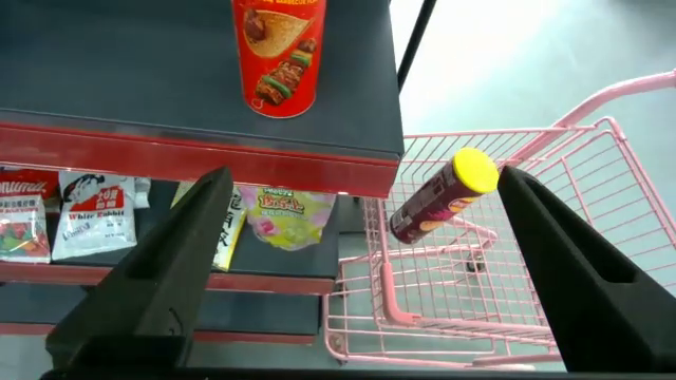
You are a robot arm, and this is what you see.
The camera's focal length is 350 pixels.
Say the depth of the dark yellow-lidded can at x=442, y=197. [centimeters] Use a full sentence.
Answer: From where the picture was taken, the dark yellow-lidded can at x=442, y=197 is about 50.1 cm away.
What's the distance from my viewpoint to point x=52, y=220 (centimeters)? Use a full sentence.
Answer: Seen from the camera, point x=52, y=220 lies at a depth of 63.5 cm.
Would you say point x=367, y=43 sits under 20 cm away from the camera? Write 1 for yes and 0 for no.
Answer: 0
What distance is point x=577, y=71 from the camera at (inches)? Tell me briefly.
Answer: The range from the camera to point x=577, y=71 is 83.2 in.
